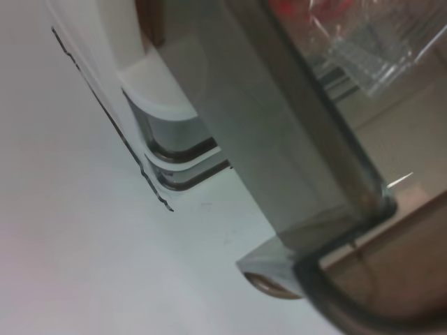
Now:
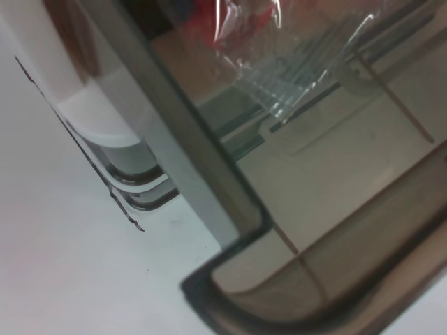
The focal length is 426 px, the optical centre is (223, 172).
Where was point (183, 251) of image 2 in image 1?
[211, 234]
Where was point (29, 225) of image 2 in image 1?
[60, 199]
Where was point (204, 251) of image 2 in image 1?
[232, 235]
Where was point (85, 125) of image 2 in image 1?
[144, 95]
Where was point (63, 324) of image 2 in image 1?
[89, 299]
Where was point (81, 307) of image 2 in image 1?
[108, 283]
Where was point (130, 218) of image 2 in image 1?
[160, 197]
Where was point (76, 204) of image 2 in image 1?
[107, 181]
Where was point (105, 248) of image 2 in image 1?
[134, 226]
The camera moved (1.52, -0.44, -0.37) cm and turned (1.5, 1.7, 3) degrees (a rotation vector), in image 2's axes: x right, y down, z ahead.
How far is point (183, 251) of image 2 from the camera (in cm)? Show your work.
In image 1: (211, 234)
Lens distortion: small
Without the rotation = (211, 234) rotated by (-1.5, -1.7, -3) degrees = (202, 246)
Disparity in x = 202 - 183 = 19 px
Pixels from centre = 202 - 223 = -21 px
Depth = (focal length * move right - pixels from centre * move ahead) / disparity = (426 * 1.52 - (-21) * (-0.37)) / 19 = (647.52 - 7.77) / 19 = 639.75 / 19 = 33.7 cm
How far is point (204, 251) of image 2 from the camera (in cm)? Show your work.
In image 1: (232, 235)
Lens distortion: small
Without the rotation = (232, 235) rotated by (-1.5, -1.7, -3) degrees = (223, 246)
Disparity in x = 223 - 204 = 19 px
Pixels from centre = 223 - 223 = 0 px
Depth = (focal length * move right - pixels from centre * move ahead) / disparity = (426 * 1.52 - 0 * (-0.37)) / 19 = (647.52 - 0) / 19 = 647.52 / 19 = 34.1 cm
